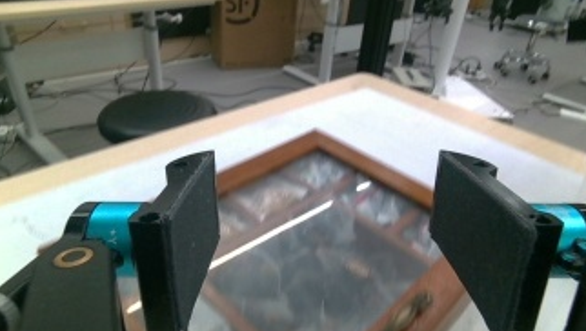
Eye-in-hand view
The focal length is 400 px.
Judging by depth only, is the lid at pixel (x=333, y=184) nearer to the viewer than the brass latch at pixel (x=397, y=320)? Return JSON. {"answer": false}
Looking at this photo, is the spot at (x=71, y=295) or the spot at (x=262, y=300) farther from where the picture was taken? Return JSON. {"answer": "spot at (x=262, y=300)"}
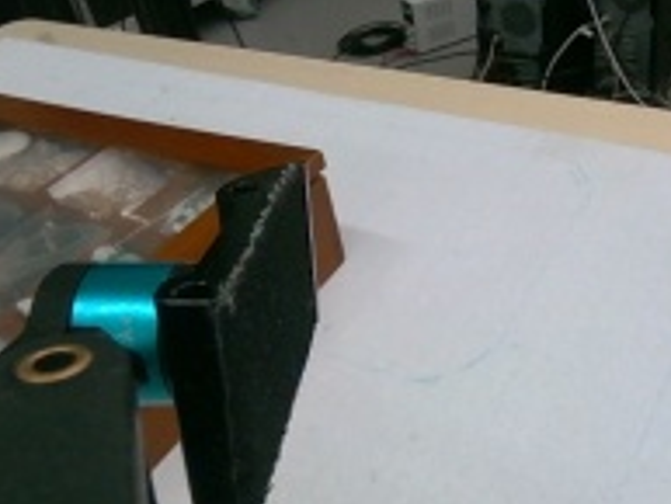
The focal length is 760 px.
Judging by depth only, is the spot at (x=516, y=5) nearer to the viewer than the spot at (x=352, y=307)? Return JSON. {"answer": false}
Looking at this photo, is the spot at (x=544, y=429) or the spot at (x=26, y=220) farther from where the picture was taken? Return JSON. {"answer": "spot at (x=26, y=220)"}
